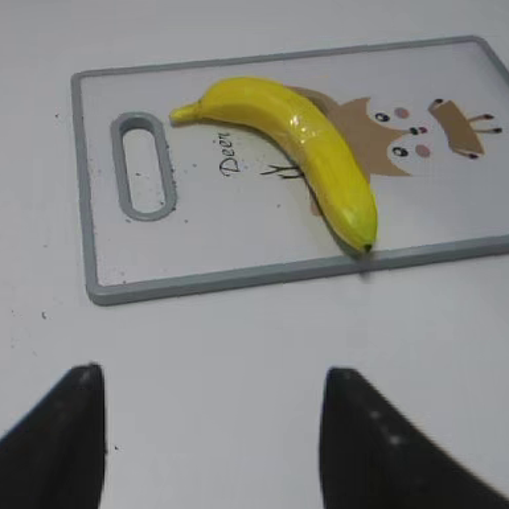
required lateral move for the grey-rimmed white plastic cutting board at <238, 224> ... right
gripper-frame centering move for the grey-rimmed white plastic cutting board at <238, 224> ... 0.8 in right, 2.8 in down
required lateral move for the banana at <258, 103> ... right
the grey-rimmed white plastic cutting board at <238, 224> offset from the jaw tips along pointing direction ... 12.7 in
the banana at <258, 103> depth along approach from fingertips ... 15.2 in
